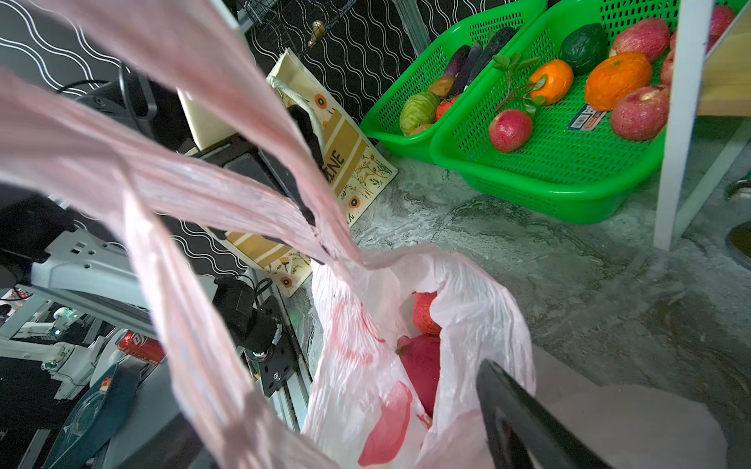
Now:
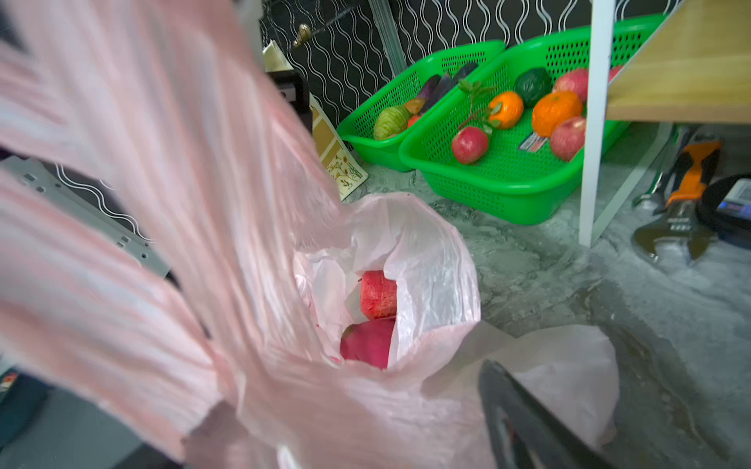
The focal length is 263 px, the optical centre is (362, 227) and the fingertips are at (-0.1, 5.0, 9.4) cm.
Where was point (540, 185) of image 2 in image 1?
[602, 190]
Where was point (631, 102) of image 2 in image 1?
[732, 95]
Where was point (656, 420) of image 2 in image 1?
out of view
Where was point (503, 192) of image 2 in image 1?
[555, 196]
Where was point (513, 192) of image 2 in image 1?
[568, 198]
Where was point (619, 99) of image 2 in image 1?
[717, 90]
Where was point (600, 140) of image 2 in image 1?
[688, 136]
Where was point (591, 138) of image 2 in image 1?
[675, 136]
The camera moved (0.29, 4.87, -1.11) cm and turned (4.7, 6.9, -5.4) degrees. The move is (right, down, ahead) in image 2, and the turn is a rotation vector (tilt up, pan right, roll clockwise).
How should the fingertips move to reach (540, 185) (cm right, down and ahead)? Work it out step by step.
Same point in image 1: (602, 190)
Lens distortion: small
Without the rotation = (602, 190) rotated by (-4.7, -6.9, 5.4) degrees = (550, 233)
Shift in y = 233 − 185 = 48 px
Pixels from centre = 233 − 227 = 6 px
Depth = (focal length × move down − pixels from centre × move ahead) / shift = (263 × 4.87 − 6 × (-1.11)) / 48 = (1280.81 − (-6.66)) / 48 = 1287.47 / 48 = 26.8 cm
Right of the camera ≈ 18.2 cm
Down from the camera ≈ -4.1 cm
From the fingertips = (right, down, depth) − fingertips = (18.2, -4.1, 26.8) − (-0.1, 5.0, 9.4) = (18.3, -9.1, 17.4) cm
If I closed now, would that point be between the fingertips? no
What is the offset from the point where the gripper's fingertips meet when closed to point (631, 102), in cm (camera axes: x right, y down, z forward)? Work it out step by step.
Same point in image 1: (732, 95)
Lens distortion: small
Without the rotation = (732, 95) rotated by (-4.7, -6.9, 5.4) degrees = (650, 165)
Shift in y = 165 − 102 = 63 px
Pixels from centre = 165 − 227 = -62 px
Depth = (focal length × move down − pixels from centre × move ahead) / shift = (263 × 4.87 − (-62) × (-1.11)) / 63 = (1280.81 − 68.82) / 63 = 1211.99 / 63 = 19.2 cm
Right of the camera ≈ 19.8 cm
Down from the camera ≈ -8.6 cm
From the fingertips = (right, down, depth) − fingertips = (19.8, -8.6, 19.2) − (-0.1, 5.0, 9.4) = (19.9, -13.6, 9.8) cm
If I closed now, would that point be between the fingertips? no
